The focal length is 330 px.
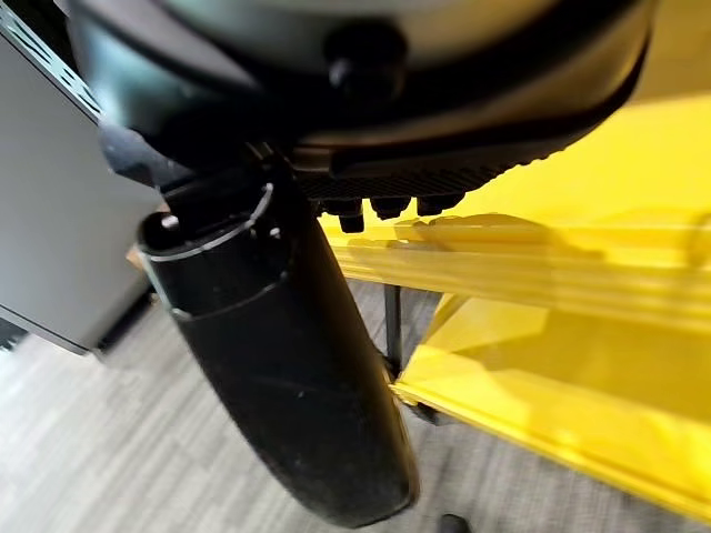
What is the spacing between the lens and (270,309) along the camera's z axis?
0.061 meters

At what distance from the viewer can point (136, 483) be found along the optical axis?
109.1 centimetres

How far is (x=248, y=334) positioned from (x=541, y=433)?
0.537m

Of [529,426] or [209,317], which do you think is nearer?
[209,317]

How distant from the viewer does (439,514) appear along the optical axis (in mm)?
668

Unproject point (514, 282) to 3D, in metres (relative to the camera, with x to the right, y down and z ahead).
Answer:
(0.090, 0.003, 0.187)

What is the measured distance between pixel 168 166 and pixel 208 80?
17 millimetres

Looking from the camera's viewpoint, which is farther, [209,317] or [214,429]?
[214,429]

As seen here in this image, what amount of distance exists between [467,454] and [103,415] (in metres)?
1.515

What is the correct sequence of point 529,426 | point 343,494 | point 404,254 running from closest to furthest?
point 343,494 < point 404,254 < point 529,426

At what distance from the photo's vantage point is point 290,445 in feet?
0.240

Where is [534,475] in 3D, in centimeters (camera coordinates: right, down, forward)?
(34.4, 37.6, 63.3)

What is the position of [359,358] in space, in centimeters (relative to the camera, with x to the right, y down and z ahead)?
(0.1, 1.7, 7.1)

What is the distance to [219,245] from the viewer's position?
2.19 inches

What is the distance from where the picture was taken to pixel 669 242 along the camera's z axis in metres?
0.150

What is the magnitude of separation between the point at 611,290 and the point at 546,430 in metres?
0.392

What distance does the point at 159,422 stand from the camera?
1236mm

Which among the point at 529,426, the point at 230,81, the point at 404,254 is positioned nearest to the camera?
the point at 230,81

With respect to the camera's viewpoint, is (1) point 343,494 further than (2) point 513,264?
No

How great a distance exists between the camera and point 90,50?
1.87 inches

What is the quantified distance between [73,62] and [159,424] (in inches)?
50.93

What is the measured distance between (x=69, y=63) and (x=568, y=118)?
0.365 metres

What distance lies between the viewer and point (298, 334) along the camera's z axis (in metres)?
0.064
